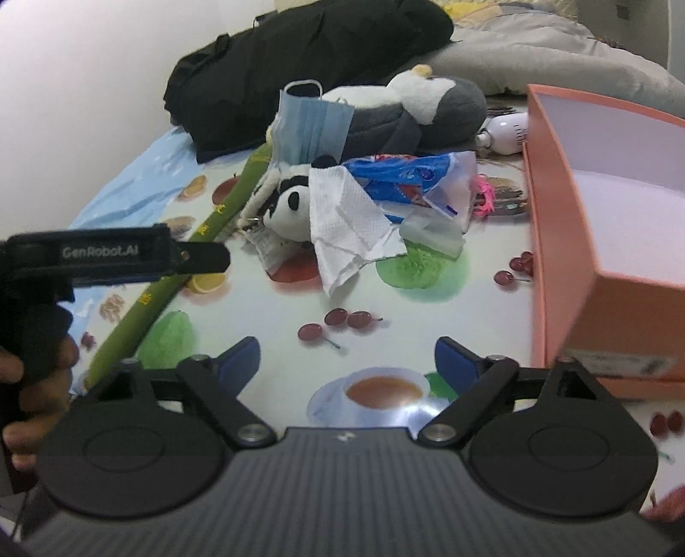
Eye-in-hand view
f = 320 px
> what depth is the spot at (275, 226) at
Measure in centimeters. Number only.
31.0
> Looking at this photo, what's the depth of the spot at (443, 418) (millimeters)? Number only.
61
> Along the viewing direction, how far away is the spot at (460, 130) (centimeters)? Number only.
40.0
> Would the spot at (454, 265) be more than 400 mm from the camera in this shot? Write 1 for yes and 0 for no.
0
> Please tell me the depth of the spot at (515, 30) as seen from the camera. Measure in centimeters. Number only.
82.4
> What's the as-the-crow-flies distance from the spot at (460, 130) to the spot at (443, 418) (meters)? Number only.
0.427
